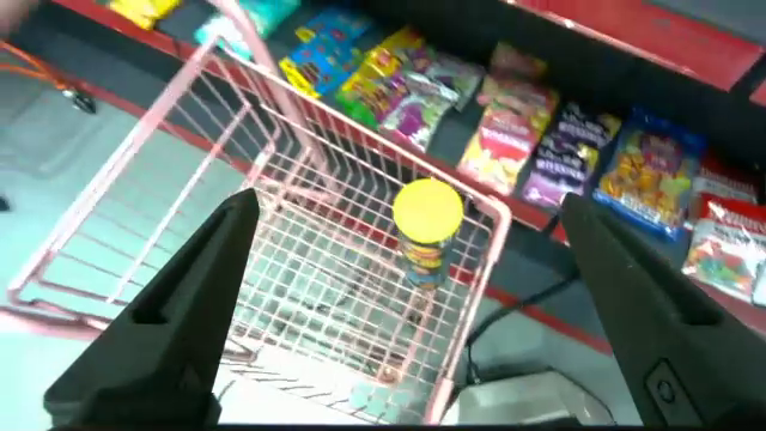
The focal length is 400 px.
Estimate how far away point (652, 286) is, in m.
0.085
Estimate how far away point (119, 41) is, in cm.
129.5
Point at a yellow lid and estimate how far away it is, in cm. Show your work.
Position in the image: (426, 201)
Endpoints: (427, 178), (427, 243)
Size in the image = 243 - 178 = 65 px
True size ~ 6.9 cm
Depth = focal length * true size / size in the image = 400 * 6.9 / 65 = 42.5 cm
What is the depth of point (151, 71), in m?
1.270
